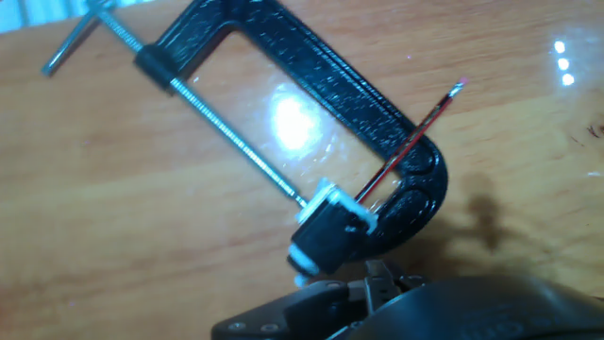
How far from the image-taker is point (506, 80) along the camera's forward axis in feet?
1.327

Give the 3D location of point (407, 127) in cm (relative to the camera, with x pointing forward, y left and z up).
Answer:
(39.5, -9.2, 4.1)

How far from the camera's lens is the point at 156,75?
1.265 ft

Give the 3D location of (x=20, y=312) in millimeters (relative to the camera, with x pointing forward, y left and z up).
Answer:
(418, 282, -138)

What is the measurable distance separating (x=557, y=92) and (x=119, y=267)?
45.0 centimetres

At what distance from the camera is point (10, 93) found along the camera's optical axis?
0.415m

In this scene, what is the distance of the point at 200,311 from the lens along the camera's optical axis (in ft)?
1.361

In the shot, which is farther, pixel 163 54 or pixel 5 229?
pixel 5 229

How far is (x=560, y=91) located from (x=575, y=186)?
0.299 ft

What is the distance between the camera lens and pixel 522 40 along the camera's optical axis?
403 mm

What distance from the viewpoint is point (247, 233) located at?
413mm

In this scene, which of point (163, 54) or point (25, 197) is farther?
point (25, 197)

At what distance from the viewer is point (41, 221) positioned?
16.39 inches

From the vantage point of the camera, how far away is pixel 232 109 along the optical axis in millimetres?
411

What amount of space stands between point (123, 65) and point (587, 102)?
44.3 centimetres

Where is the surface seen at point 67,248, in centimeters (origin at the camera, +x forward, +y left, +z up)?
(41.6, 23.3, -7.5)

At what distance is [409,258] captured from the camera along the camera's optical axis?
0.410 m

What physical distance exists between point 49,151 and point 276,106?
0.225 meters

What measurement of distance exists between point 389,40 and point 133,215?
11.72 inches

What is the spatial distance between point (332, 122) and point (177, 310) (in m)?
0.236
